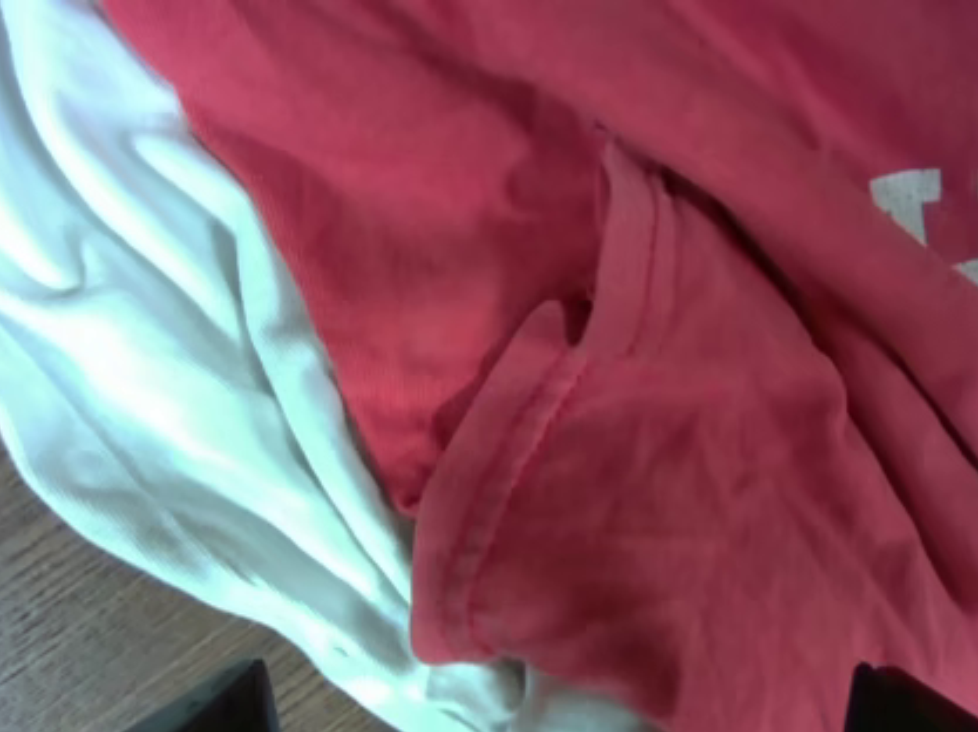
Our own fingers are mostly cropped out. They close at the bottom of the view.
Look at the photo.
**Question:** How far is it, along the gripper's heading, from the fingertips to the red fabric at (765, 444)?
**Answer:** 6.6 centimeters

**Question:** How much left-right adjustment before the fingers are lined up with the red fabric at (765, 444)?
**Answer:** right 3.7 centimeters

